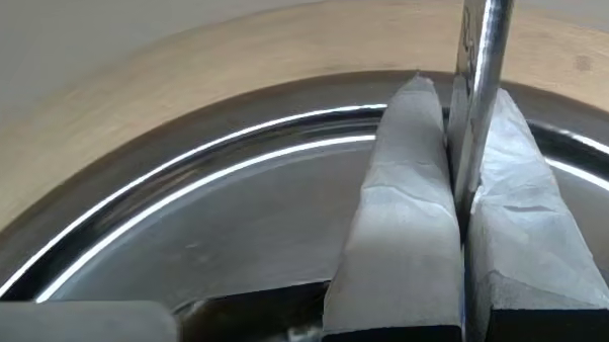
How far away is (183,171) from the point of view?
0.509 feet

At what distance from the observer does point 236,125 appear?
0.158m

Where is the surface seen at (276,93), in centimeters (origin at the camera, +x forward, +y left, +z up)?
(16.0, 0.6, 1.9)

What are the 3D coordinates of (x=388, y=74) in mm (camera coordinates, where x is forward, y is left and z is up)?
(160, -21, 24)

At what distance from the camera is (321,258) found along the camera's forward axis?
0.148 metres

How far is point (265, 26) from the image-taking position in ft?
0.558

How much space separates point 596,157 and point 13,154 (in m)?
0.136

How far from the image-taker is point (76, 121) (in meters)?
0.163

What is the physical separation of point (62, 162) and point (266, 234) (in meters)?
0.050

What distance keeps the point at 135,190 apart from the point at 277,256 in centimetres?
3.5

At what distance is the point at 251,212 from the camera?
0.153m

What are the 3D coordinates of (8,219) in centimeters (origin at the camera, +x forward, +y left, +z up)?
(15.4, 6.4, -1.0)

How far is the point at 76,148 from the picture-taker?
16.0cm

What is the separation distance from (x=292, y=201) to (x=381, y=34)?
4.9cm

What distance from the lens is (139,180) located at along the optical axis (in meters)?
0.155

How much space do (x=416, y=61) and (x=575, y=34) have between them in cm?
4.4

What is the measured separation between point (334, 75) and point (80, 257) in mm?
71

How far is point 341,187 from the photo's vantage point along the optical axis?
154mm
